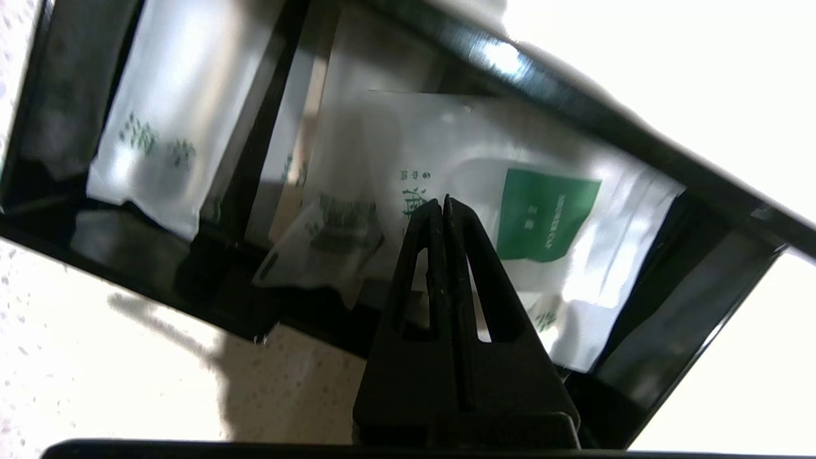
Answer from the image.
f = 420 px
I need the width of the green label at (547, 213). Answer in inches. 1.1 inches
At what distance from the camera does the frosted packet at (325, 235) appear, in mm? 139 millimetres
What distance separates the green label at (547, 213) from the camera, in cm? 13.7 centimetres
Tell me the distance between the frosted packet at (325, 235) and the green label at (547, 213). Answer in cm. 7.4 centimetres
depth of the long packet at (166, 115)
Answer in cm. 12.7 centimetres
